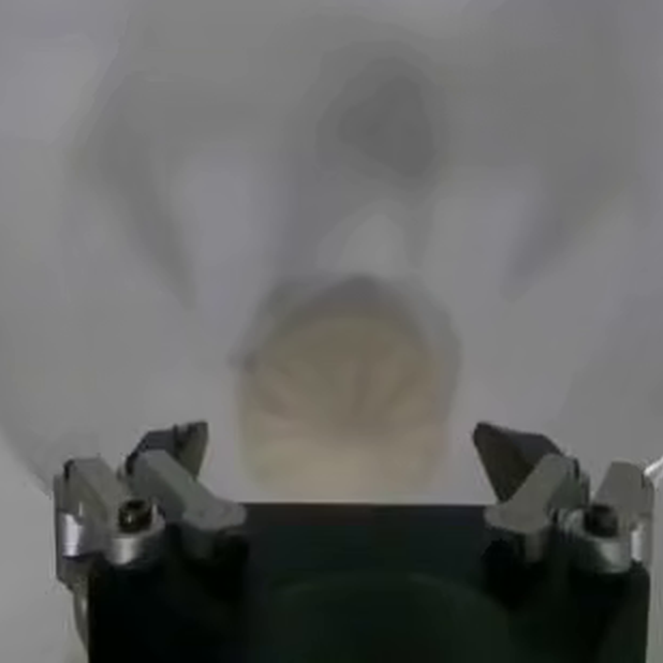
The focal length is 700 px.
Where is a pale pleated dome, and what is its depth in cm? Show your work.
Location: (346, 387)
Edge pixels: (239, 387), (455, 387)
Apparent size = 455 - 239 = 216 px
Physical size ≈ 9.1 cm
Distance = focal length × physical size / apparent size = 700 × 9.1 / 216 = 29.5 cm
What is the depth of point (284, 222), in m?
0.281
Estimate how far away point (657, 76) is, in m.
0.280
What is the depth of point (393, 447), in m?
0.276
